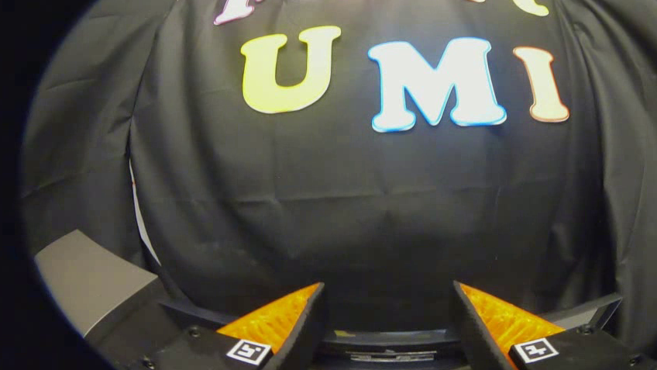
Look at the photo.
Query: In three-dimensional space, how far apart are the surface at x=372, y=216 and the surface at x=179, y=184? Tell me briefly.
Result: Roughly 66 cm.
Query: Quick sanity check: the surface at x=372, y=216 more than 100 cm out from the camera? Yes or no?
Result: no
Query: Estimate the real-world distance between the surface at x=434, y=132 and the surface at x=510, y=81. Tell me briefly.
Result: 31 cm
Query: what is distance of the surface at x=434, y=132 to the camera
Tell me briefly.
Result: Somewhere near 59 cm.
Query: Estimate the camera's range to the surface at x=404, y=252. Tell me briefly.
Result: Roughly 65 cm from the viewpoint.
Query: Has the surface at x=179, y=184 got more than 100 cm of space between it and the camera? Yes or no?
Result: no
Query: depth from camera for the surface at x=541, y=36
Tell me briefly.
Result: 49 cm, roughly.
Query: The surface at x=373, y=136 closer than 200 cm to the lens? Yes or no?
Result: yes
